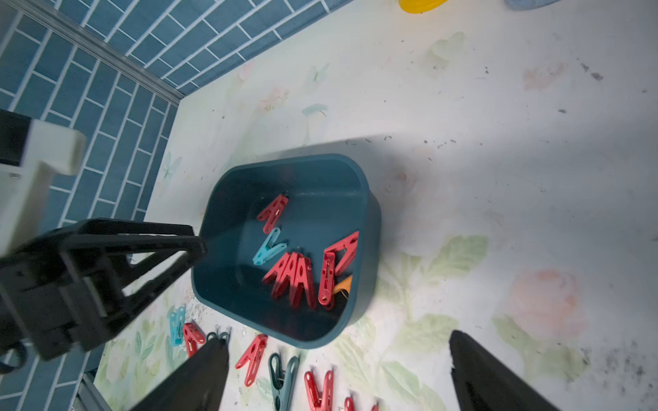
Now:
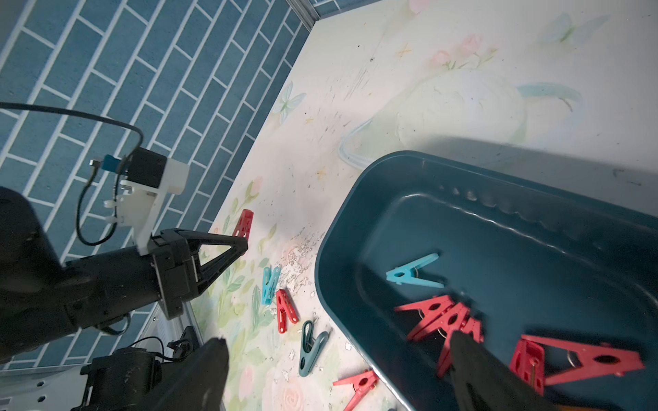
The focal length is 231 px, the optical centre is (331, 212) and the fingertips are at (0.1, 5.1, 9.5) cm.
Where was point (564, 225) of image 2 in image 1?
[335, 177]
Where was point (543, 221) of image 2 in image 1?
[326, 180]
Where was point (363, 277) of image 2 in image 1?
[243, 273]
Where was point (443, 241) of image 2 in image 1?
[282, 219]
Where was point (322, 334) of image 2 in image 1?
[222, 334]
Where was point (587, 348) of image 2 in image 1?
[347, 239]
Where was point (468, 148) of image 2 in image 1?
[285, 154]
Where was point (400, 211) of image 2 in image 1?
[256, 215]
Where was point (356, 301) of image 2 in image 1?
[241, 292]
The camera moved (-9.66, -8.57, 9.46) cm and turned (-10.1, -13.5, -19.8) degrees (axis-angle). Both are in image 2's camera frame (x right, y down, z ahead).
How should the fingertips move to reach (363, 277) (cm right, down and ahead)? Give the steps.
Same point in image 1: (243, 273)
Lens distortion: small
With the camera's turn undone = (243, 273) rotated by (10.1, 13.5, 19.8) degrees = (294, 208)
Disparity in x = 294 - 363 = -69 px
Pixels from centre = 294 - 331 = -37 px
Depth = (focal length * move right - pixels from centre * move ahead) / disparity = (231 * (-9.66) - (-37) * 9.46) / (-69) = (-2231.46 - (-350.02)) / (-69) = -1881.44 / (-69) = 27.3 cm
Right of the camera: about 3.7 cm
Down from the camera: about 7.1 cm
Offset = (right, down, depth) - fingertips = (3.7, 7.1, 27.3) - (0.1, 5.1, 9.5) = (3.6, 2.0, 17.8) cm
Between the fingers? no
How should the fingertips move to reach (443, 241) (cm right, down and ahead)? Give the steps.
Same point in image 1: (282, 219)
Lens distortion: small
With the camera's turn undone = (282, 219) rotated by (10.1, 13.5, 19.8) degrees = (343, 171)
Disparity in x = 343 - 443 = -100 px
Pixels from centre = 343 - 331 = 12 px
Depth = (focal length * move right - pixels from centre * move ahead) / disparity = (231 * (-9.66) - 12 * 9.46) / (-100) = (-2231.46 - 113.52) / (-100) = -2344.98 / (-100) = 23.4 cm
Right of the camera: about 11.3 cm
Down from the camera: about 2.7 cm
Offset = (right, down, depth) - fingertips = (11.3, 2.7, 23.4) - (0.1, 5.1, 9.5) = (11.2, -2.4, 13.9) cm
Between the fingers? no
